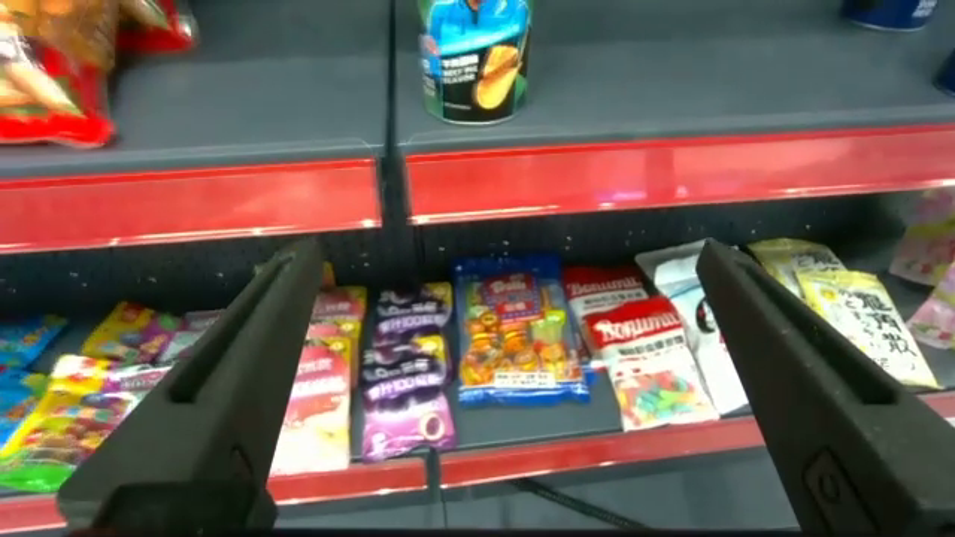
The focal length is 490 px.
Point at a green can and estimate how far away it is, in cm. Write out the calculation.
Location: (475, 36)
Edges: (423, 61), (527, 61)
Span in the image = 527 - 423 = 104 px
True span ~ 5.8 cm
Depth = focal length * true span / span in the image = 490 * 5.8 / 104 = 27.3 cm
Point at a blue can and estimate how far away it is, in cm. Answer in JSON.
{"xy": [946, 75], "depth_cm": 32.8}
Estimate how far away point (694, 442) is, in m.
0.604
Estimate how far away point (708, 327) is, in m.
0.642
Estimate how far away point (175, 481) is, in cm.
6.3
